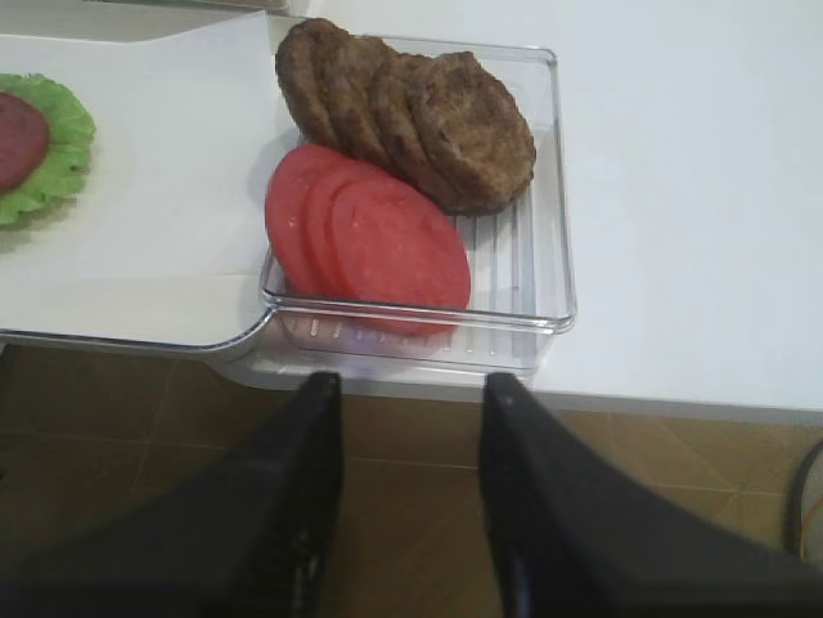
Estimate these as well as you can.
the patty at (476, 135) separation from fingertips (cm)	24
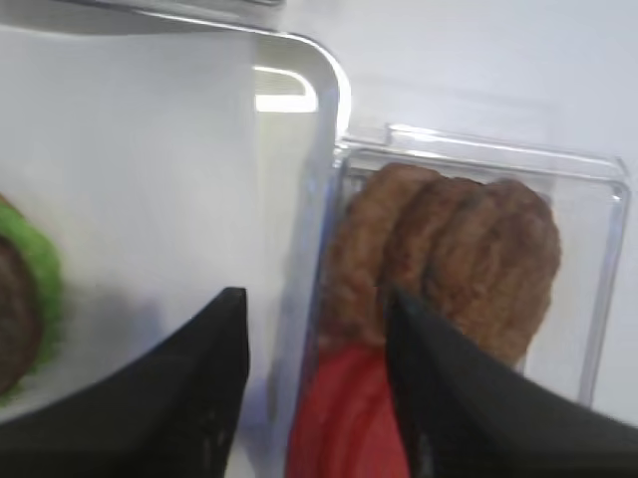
the patty at (357, 246) separation from fingertips (cm)	9
